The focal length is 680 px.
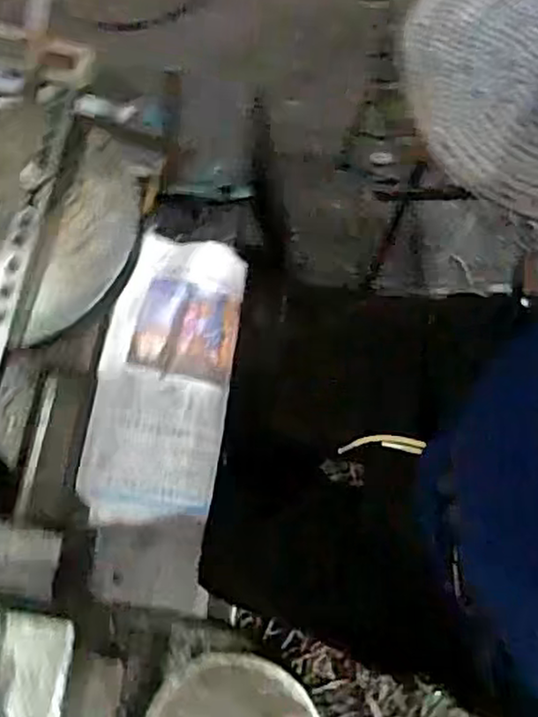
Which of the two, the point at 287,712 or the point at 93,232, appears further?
the point at 93,232

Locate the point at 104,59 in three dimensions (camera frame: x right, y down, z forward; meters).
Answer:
(-0.388, -0.712, 1.587)

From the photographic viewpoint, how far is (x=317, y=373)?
2.087 feet

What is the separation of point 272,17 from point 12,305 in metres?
1.518

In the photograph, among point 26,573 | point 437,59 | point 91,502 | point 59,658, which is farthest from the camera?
point 437,59

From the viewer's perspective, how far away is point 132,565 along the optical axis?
56.6cm

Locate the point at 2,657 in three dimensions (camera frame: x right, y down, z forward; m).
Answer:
(-0.141, 0.158, 0.398)

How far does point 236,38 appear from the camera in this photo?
173.2 cm

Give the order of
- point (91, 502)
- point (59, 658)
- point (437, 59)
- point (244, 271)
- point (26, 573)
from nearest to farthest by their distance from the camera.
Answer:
1. point (59, 658)
2. point (26, 573)
3. point (91, 502)
4. point (244, 271)
5. point (437, 59)

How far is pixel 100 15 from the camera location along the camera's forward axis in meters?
1.503

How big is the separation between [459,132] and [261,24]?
4.061 ft

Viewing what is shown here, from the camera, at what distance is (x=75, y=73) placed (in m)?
0.647

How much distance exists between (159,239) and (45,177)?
0.449 ft

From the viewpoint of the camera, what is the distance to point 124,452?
578 mm

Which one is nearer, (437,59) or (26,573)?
(26,573)

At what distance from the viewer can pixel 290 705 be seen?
0.407 meters

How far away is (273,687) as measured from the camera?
0.410m

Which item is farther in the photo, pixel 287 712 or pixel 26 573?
pixel 26 573

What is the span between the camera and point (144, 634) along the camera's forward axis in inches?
17.55

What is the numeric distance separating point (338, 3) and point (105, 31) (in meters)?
0.600

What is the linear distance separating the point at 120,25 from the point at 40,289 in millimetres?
1295

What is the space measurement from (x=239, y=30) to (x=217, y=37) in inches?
2.39

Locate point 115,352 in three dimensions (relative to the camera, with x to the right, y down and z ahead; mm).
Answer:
(-126, -7, 580)
